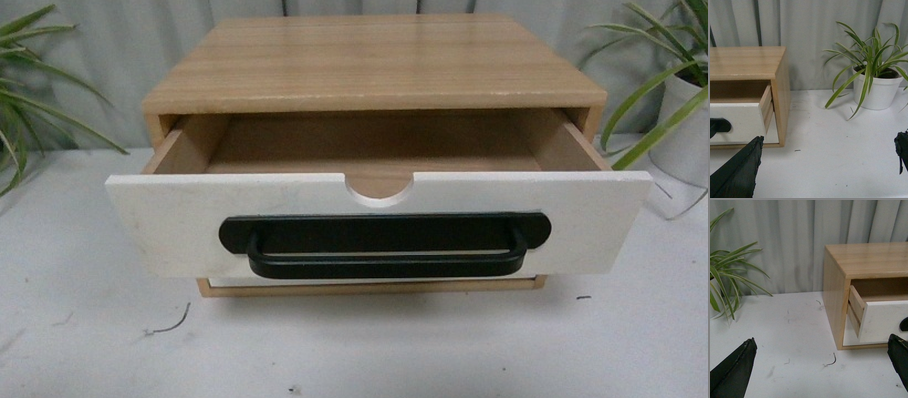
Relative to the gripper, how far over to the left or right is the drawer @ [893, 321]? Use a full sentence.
The off-center distance of the drawer @ [893, 321] from the gripper centerline is 137 mm right.
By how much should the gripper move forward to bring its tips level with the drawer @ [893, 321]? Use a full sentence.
For the fingertips to be even with the drawer @ [893, 321], the arm must advance 133 mm.
